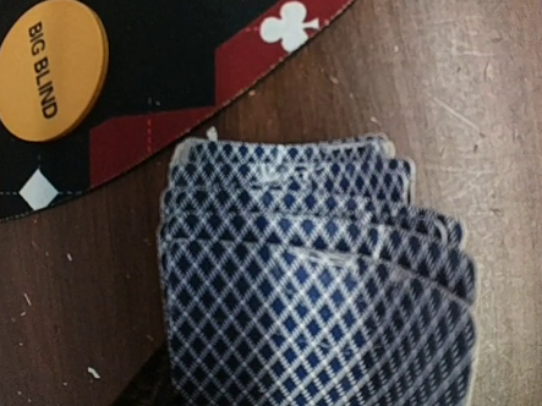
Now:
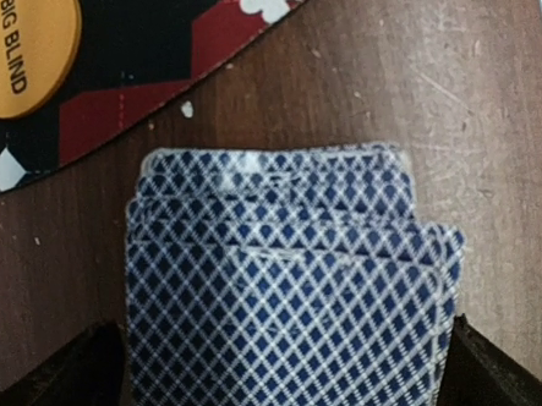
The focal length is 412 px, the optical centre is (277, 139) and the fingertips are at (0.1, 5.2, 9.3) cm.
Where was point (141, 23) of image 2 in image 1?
[166, 52]
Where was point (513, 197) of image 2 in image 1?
[522, 215]
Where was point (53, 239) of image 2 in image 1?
[84, 255]
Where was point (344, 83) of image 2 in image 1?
[360, 109]
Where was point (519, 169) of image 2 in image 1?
[528, 188]
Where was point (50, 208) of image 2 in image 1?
[82, 227]
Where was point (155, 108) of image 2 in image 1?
[182, 133]
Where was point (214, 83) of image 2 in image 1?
[237, 110]
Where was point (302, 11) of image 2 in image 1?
[320, 39]
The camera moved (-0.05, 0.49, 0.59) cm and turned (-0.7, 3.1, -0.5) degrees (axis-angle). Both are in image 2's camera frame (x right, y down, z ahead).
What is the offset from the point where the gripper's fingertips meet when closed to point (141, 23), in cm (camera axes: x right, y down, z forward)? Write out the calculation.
In image 1: (166, 52)
Lens distortion: too large to triangulate
Depth: about 10.7 cm
Right of the camera: about -3.8 cm
Down from the camera: about -3.2 cm
Offset = (right, down, depth) - fingertips = (-3.8, -3.2, 10.7) - (0.1, 5.2, 9.3) = (-3.9, -8.4, 1.4) cm
Would the fingertips close on that exact spot? no
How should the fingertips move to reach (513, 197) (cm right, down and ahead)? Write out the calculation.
In image 1: (522, 215)
Lens distortion: too large to triangulate
Depth: about 9.6 cm
Right of the camera: about 6.2 cm
Down from the camera: about 1.5 cm
Offset = (right, down, depth) - fingertips = (6.2, 1.5, 9.6) - (0.1, 5.2, 9.3) = (6.1, -3.7, 0.3) cm
Would the fingertips close on that exact spot? no
